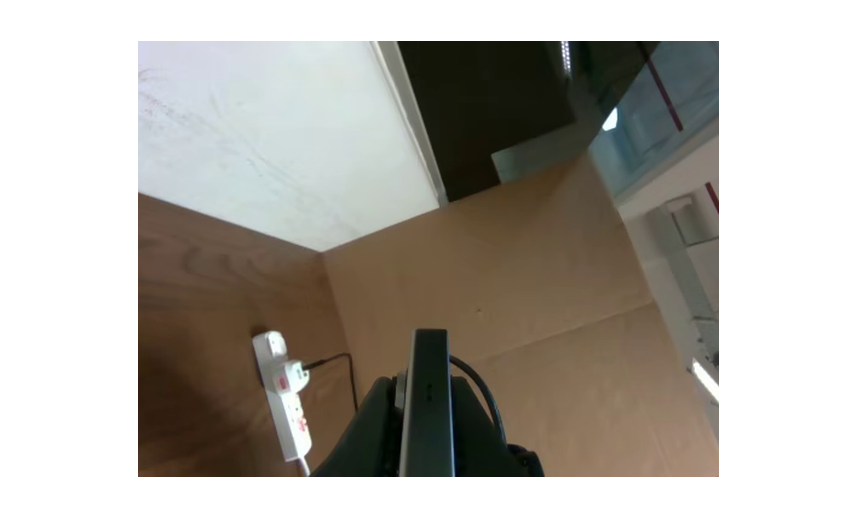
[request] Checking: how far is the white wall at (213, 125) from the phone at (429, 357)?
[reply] 0.45 meters
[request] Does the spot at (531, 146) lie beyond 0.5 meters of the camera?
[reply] Yes
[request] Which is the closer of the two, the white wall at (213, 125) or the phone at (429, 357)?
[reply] The phone
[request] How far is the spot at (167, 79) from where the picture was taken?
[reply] 0.35 meters
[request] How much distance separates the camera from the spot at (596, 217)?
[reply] 0.98 meters
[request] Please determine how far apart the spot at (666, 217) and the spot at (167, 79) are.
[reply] 3.33 meters
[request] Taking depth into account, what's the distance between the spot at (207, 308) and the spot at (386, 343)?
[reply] 0.53 meters
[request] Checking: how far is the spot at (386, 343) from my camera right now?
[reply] 1.03 meters
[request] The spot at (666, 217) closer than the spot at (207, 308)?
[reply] No
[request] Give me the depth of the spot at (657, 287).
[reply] 3.11 meters
